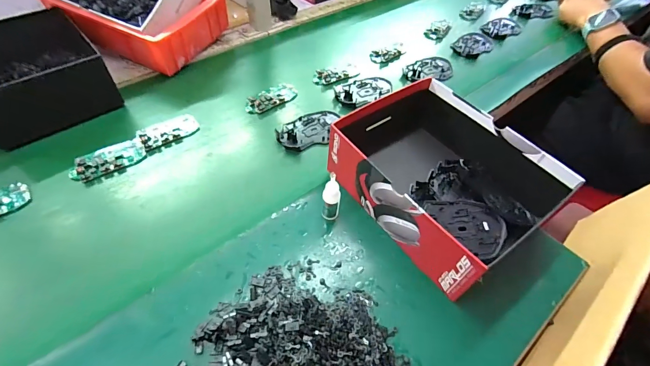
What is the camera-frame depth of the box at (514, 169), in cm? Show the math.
Opposite edges: (351, 111), (496, 264)
Actual span across the view ≈ 27.7 cm
Span in the image = √((496 - 351)² + (264 - 111)²) = 211 px
Focal length ≈ 340 px
Depth = focal length × actual span / span in the image = 340 × 27.7 / 211 = 44.6 cm
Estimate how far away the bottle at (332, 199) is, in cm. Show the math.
Opposite edges: (331, 172), (331, 220)
Actual span across the view ≈ 5.9 cm
Span in the image = 220 - 172 = 48 px
Depth = focal length × actual span / span in the image = 340 × 5.9 / 48 = 41.8 cm
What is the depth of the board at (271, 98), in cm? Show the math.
Opposite edges: (245, 109), (295, 88)
Actual span across the view ≈ 9.7 cm
Span in the image = √((295 - 245)² + (109 - 88)²) = 54 px
Depth = focal length × actual span / span in the image = 340 × 9.7 / 54 = 61.1 cm
